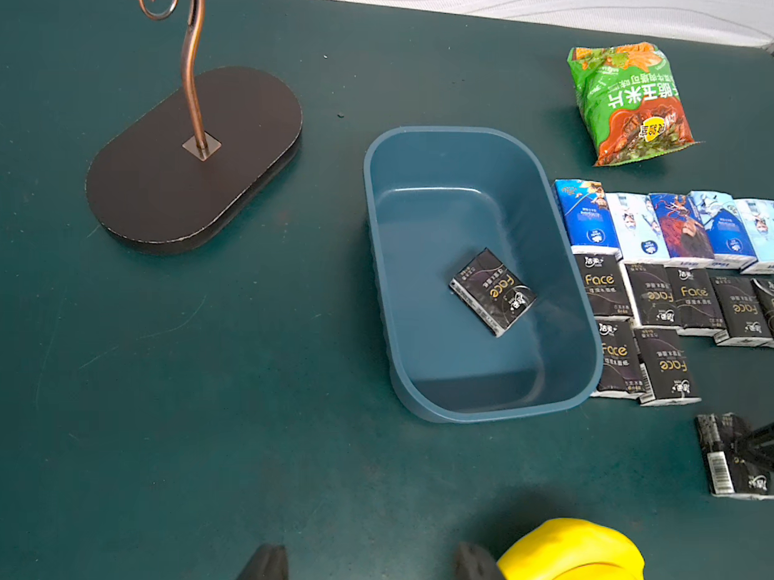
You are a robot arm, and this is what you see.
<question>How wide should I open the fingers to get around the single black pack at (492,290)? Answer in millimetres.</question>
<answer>62 millimetres</answer>
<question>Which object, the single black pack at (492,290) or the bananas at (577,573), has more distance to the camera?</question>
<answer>The single black pack</answer>
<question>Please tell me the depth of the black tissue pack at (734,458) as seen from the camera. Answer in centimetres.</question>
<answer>34.5 centimetres</answer>
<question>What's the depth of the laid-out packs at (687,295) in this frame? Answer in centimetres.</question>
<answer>39.4 centimetres</answer>
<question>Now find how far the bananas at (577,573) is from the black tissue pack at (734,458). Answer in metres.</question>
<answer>0.193 metres</answer>
